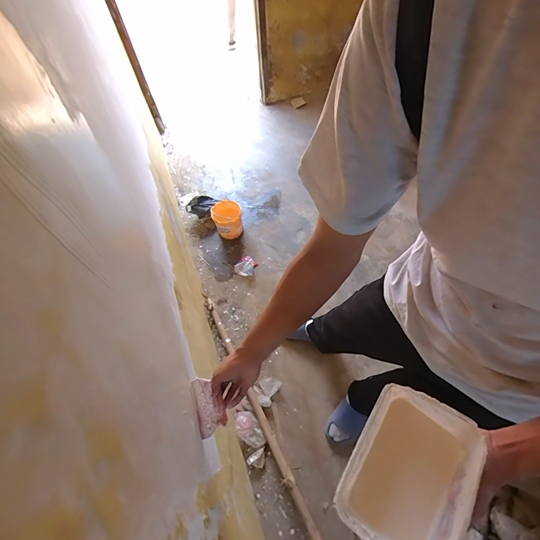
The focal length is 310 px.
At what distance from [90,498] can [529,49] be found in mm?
431

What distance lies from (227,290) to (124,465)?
118.0cm

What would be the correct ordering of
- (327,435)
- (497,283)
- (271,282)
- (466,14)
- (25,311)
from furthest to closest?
(271,282) → (327,435) → (25,311) → (497,283) → (466,14)

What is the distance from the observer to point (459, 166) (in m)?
0.24

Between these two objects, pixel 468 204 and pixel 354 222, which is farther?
pixel 354 222

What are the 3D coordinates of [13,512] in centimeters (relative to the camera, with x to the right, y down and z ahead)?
(-15.8, 14.9, 18.8)

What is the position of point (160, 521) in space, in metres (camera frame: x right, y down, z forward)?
(-0.127, 0.291, 0.354)

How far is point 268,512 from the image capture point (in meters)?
1.06

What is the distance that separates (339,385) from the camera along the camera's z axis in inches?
50.17

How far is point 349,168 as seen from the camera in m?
0.31

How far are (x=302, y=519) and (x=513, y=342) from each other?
1063mm

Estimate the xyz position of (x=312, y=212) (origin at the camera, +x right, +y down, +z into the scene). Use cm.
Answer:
(23.2, -31.5, 167.8)

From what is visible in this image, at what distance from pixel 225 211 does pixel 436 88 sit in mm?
1347

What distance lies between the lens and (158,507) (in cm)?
36.0

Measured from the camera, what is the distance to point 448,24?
18.6 centimetres

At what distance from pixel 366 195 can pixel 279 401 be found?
1104mm

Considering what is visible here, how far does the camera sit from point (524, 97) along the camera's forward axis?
0.575 feet

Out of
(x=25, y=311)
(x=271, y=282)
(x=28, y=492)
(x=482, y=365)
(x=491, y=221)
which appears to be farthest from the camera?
(x=271, y=282)

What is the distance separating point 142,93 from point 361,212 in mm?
1923

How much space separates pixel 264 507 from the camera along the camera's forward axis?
1.07 m

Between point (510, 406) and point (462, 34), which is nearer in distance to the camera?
point (462, 34)

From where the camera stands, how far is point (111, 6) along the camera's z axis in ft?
4.74

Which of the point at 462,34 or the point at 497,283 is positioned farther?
the point at 497,283
